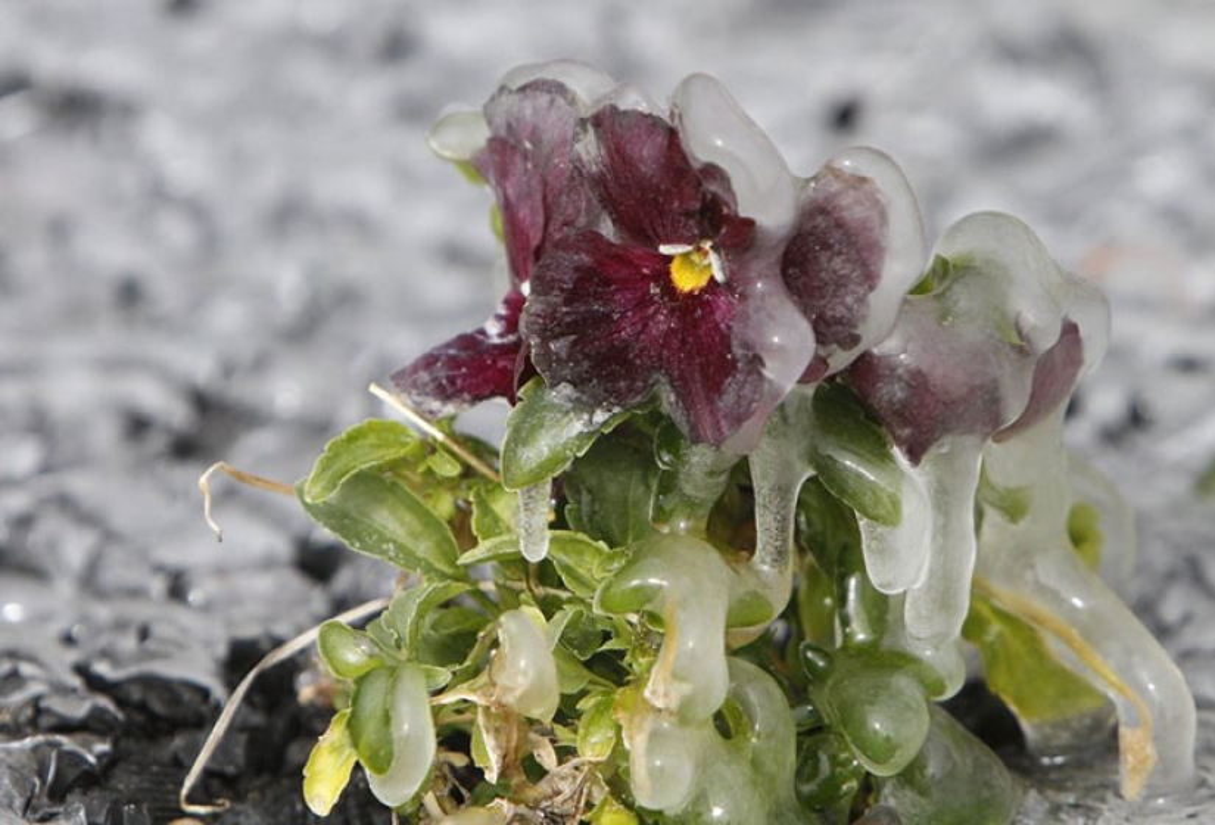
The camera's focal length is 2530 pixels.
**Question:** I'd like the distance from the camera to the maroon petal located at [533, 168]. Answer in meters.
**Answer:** 0.370 meters or so.

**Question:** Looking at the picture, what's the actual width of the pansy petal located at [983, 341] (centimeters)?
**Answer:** Probably around 2.4 centimeters.

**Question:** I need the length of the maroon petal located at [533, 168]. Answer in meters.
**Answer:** Probably 0.028 meters.

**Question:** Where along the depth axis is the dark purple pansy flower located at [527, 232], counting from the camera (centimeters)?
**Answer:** That's 37.3 centimeters.

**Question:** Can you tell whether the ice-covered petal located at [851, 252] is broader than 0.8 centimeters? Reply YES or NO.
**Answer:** YES

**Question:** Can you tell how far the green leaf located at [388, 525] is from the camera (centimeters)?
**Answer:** It's about 38.2 centimeters away.

